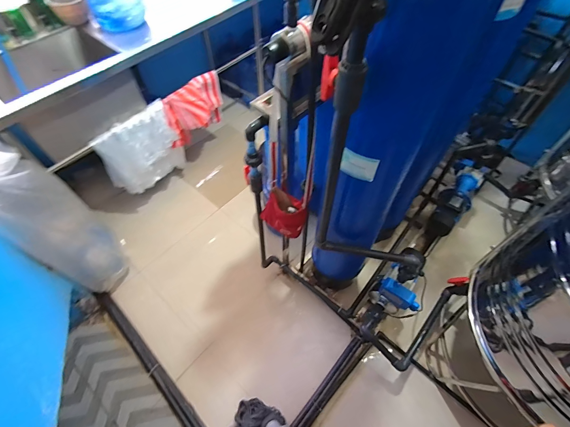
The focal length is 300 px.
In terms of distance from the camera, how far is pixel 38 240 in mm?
1171

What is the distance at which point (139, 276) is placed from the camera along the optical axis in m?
1.64

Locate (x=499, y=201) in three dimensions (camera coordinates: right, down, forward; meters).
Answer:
(1.291, -0.072, 1.783)

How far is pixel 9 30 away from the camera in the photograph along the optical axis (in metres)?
1.30

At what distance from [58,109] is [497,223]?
7.919 ft

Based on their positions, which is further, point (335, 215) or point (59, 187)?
point (59, 187)

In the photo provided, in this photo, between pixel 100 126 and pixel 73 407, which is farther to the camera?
pixel 100 126

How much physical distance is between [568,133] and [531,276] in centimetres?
85.2

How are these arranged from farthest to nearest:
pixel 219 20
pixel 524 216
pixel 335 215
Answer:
pixel 219 20 > pixel 524 216 > pixel 335 215

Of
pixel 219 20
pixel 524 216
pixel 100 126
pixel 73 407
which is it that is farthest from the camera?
pixel 219 20

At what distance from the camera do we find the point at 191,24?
2007 mm

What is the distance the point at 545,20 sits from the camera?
1394 mm

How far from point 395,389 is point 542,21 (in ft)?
6.04

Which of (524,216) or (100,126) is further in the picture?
(524,216)

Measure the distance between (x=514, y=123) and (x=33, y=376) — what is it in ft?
6.99

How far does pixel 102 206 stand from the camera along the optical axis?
6.853 feet

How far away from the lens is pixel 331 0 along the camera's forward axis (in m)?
0.41

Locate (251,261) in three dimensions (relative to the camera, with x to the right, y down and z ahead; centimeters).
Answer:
(-18.3, 25.7, 160.1)

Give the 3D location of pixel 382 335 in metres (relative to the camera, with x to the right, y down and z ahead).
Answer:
(0.453, 0.569, 1.378)

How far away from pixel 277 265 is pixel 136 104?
43.75 inches

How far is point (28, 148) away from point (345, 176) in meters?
1.31

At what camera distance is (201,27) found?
81.07 inches

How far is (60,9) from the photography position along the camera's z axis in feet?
4.58
